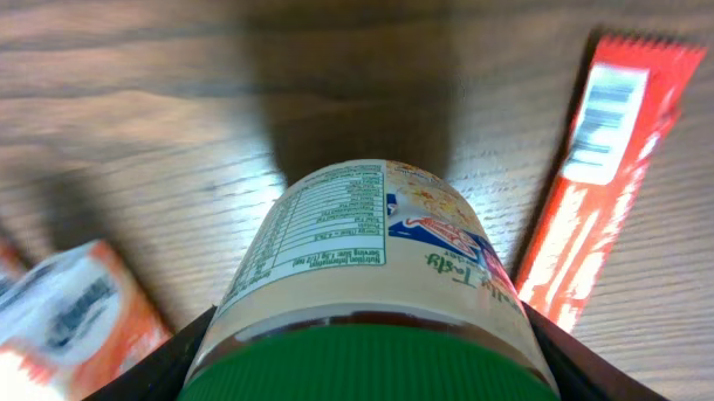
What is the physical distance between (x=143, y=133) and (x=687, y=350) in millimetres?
240

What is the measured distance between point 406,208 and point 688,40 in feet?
0.325

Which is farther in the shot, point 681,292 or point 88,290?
point 681,292

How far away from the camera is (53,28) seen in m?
0.107

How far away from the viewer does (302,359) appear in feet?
0.172

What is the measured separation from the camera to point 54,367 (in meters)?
0.110

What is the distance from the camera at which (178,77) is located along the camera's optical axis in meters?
0.113

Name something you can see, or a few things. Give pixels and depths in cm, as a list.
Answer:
- jar [363, 254]: 6.8 cm

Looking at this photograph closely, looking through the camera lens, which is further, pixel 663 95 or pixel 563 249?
pixel 563 249

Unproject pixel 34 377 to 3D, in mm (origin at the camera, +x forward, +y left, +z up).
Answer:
(104, 89, -49)

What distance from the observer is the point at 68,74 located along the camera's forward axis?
113 mm

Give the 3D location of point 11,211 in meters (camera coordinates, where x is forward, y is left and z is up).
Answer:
(0.136, 0.124, -0.004)

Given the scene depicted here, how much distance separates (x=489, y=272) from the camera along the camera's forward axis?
75 mm

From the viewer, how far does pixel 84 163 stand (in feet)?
0.416

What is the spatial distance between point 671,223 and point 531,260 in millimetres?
53

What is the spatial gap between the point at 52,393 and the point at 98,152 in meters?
0.073

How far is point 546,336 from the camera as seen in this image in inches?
2.85
